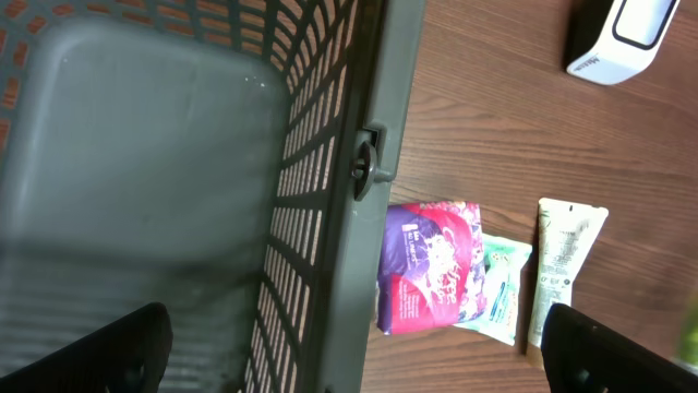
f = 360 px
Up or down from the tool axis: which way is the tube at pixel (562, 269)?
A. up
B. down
B
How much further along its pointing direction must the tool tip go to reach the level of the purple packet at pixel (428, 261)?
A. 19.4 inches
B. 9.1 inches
B
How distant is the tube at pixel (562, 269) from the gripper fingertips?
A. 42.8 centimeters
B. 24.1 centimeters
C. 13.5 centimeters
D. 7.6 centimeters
A
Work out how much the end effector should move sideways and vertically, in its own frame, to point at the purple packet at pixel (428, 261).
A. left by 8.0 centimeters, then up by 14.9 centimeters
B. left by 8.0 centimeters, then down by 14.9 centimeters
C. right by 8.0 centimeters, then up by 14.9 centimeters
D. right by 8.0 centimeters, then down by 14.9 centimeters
D
